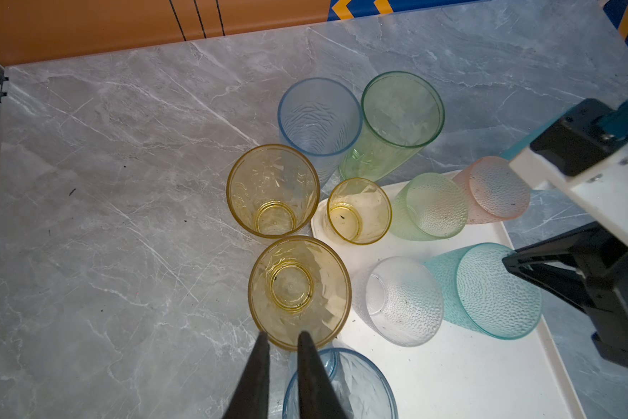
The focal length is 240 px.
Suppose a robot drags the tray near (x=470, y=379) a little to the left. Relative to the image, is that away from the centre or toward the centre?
toward the centre

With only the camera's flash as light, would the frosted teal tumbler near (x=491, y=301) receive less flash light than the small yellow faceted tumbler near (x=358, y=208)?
no

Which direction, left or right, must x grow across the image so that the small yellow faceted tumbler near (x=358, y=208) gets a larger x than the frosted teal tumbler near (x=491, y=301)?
left

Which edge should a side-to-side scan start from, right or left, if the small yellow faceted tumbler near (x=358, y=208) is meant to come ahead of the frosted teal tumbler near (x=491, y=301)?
left

